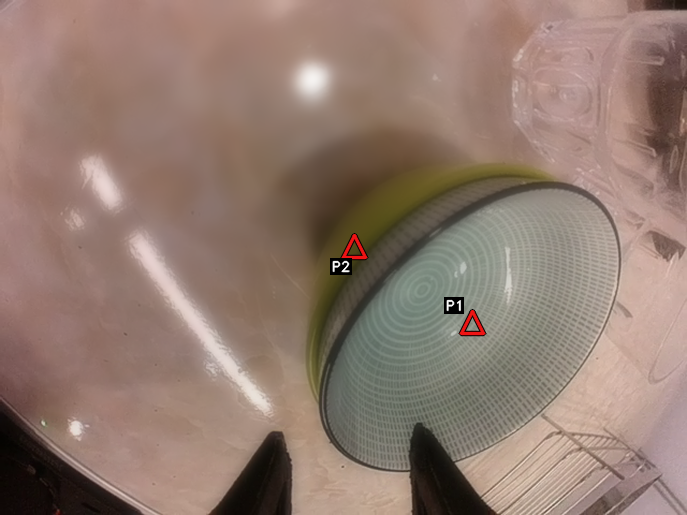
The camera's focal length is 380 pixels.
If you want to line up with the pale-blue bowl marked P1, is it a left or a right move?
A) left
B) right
B
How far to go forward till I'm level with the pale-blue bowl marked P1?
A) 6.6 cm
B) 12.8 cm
A
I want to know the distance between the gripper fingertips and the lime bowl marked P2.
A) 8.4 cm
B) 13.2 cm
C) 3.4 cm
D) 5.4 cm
D
